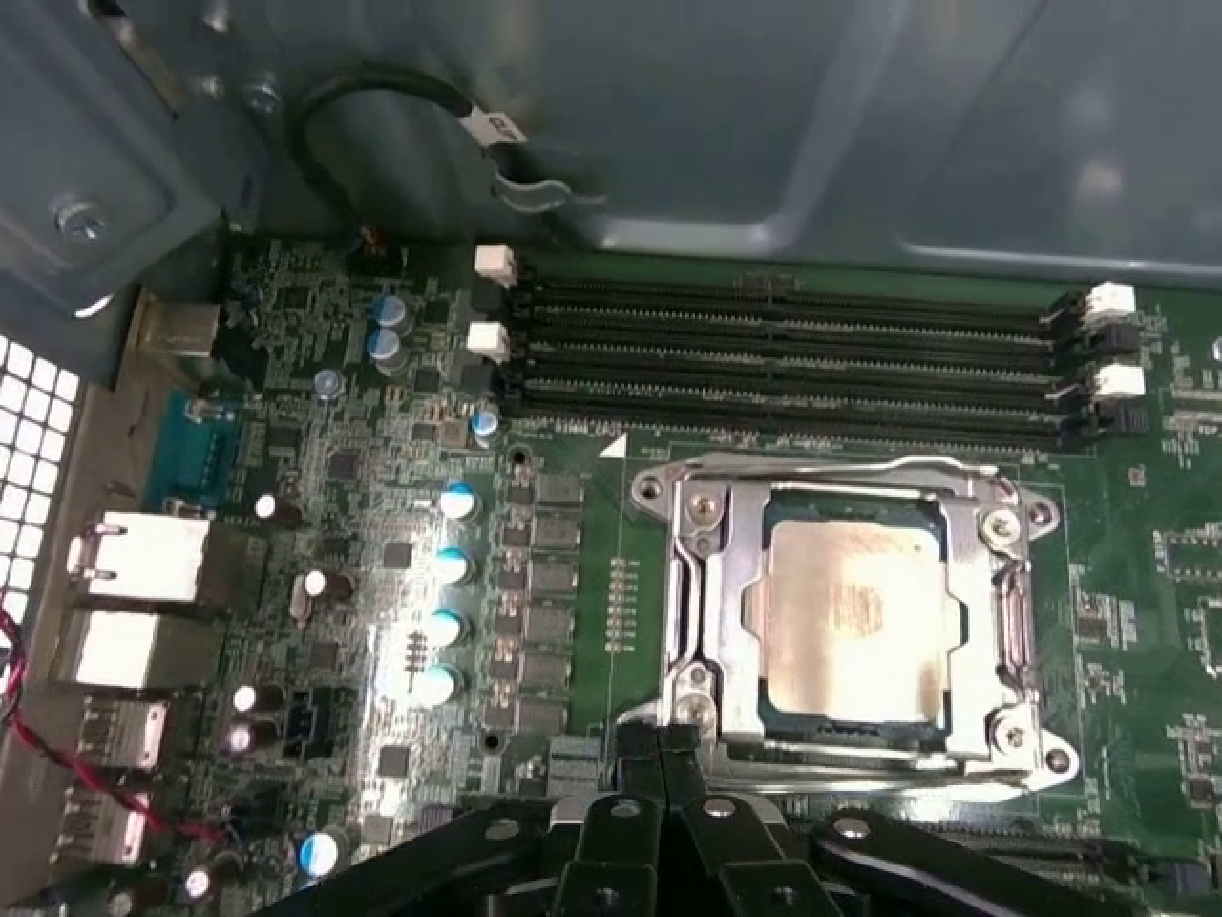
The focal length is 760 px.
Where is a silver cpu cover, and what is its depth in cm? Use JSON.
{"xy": [860, 612], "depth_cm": 16.8}
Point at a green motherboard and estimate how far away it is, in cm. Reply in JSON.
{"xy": [1127, 581], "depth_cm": 17.8}
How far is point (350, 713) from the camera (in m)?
0.17
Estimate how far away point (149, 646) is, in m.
0.15
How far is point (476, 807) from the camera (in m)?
0.17
